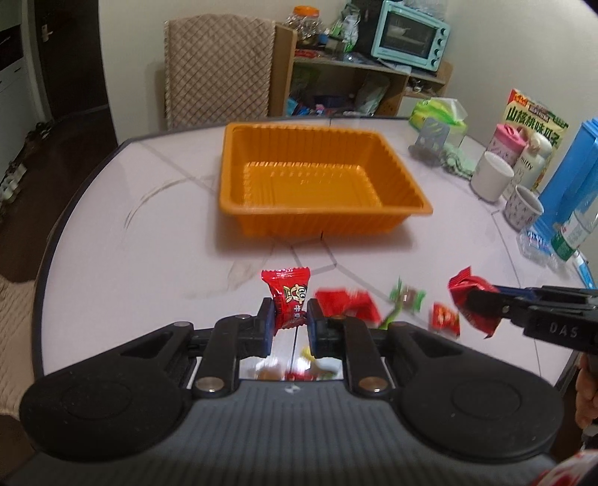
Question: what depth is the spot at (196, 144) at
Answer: 49.1 cm

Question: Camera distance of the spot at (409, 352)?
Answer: 7.2 cm

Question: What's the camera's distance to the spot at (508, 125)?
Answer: 49.8 cm

